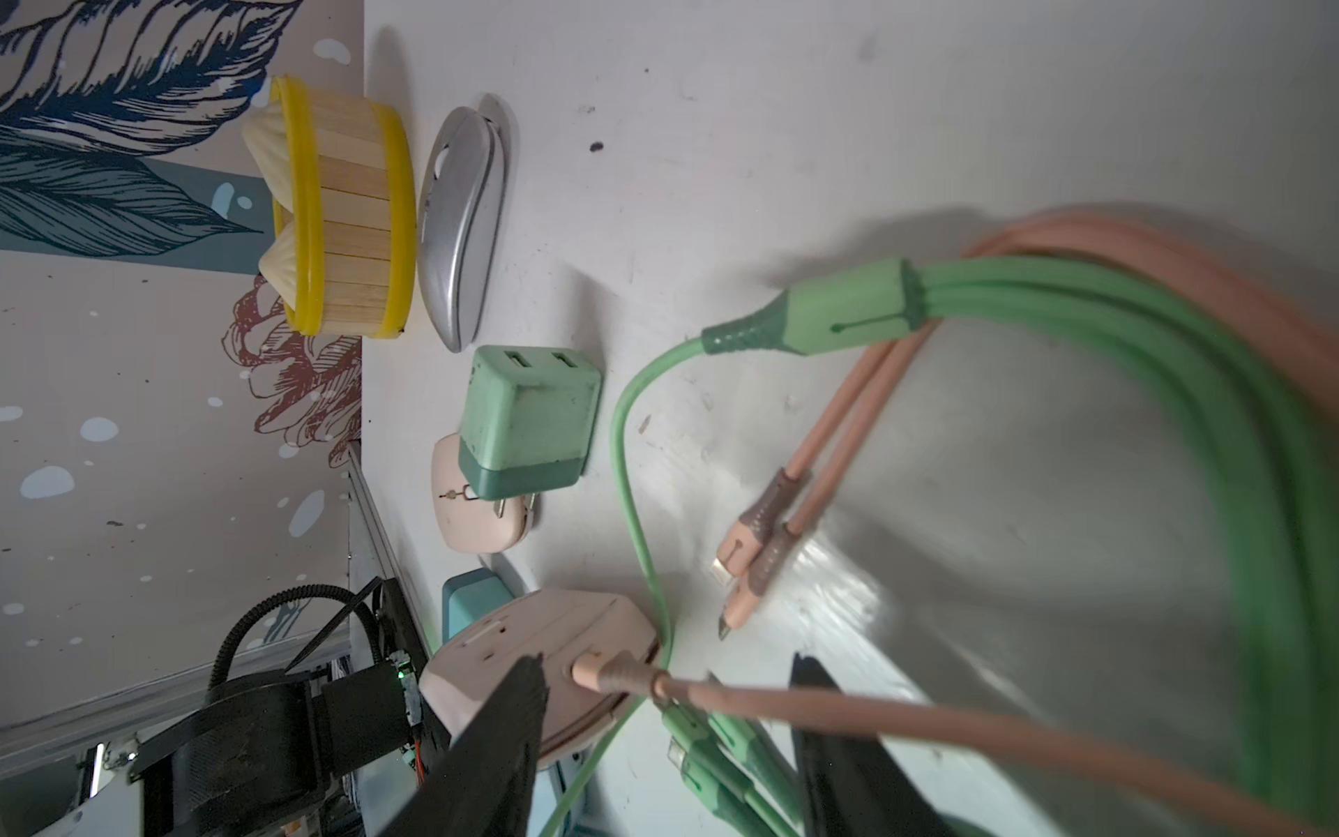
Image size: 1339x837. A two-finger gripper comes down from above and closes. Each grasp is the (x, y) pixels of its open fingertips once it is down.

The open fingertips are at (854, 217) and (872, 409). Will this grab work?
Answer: Yes

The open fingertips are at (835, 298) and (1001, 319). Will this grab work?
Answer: No

